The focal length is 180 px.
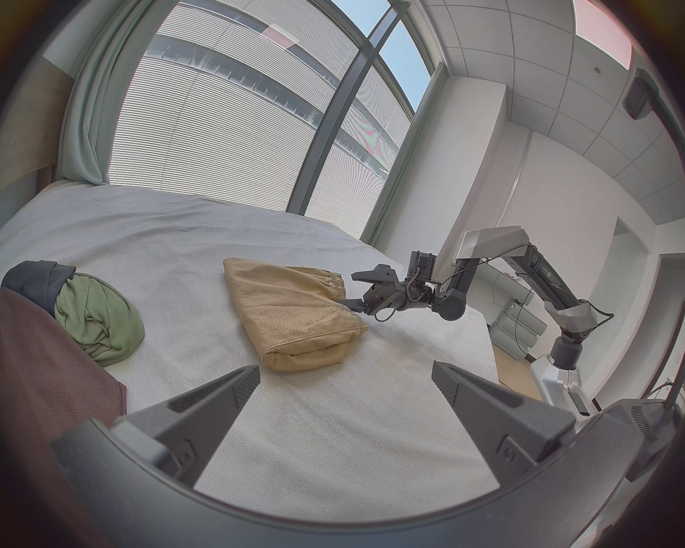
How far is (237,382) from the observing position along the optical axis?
71mm

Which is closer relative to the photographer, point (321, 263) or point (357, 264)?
point (321, 263)

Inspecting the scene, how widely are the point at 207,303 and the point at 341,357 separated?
0.228m

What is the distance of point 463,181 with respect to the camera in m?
1.636

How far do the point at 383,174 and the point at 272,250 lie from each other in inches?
73.05

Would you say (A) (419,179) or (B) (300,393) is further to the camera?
(A) (419,179)

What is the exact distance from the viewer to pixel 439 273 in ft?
7.954

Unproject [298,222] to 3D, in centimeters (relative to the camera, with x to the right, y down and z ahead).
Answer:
(-27.3, -32.6, 111.7)

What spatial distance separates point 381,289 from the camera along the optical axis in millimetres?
331

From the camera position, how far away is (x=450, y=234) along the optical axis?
6.047 feet

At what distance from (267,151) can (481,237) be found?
134.4 centimetres

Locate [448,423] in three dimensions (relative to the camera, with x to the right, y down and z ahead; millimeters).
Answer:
(170, 238, 219)

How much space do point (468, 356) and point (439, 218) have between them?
69.97 inches

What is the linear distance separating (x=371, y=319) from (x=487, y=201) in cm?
267.1

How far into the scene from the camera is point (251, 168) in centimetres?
106.5

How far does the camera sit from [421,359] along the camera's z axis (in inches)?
14.03

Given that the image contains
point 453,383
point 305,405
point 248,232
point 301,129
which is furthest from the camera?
point 301,129

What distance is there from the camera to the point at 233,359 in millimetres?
196

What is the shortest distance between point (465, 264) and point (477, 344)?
1.315 feet

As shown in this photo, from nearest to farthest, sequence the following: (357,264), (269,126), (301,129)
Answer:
(357,264) < (269,126) < (301,129)

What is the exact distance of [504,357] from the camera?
1.565 meters

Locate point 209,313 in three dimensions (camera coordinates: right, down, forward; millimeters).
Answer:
(-198, 58, 237)

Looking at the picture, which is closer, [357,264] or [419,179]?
[357,264]
